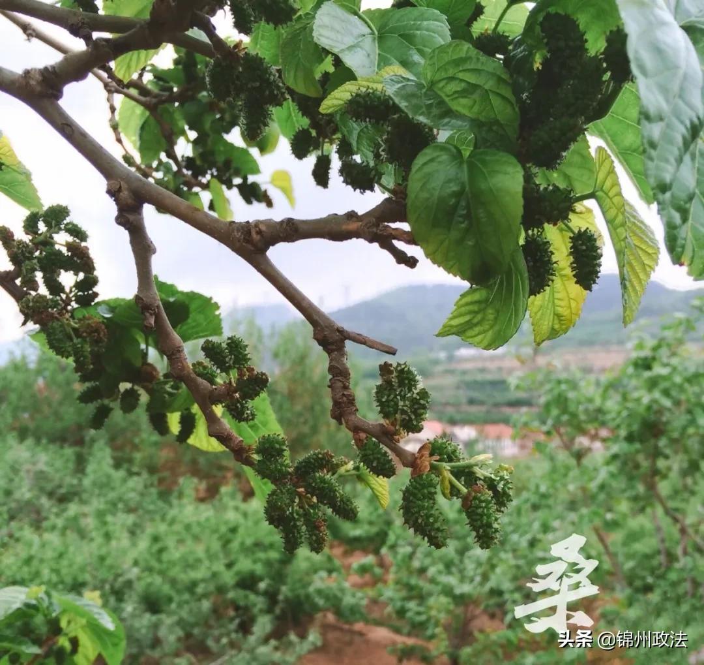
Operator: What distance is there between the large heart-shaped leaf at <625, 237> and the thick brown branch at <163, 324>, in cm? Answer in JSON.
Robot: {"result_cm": 15.7}
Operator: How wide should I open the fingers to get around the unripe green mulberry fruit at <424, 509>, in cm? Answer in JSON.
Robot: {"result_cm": 1.0}
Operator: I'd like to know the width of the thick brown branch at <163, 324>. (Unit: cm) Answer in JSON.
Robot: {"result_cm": 0.8}
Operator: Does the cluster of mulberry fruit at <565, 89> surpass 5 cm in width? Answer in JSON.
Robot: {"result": false}
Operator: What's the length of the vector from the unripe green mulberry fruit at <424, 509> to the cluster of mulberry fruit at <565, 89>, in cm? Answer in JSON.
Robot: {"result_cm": 12.6}
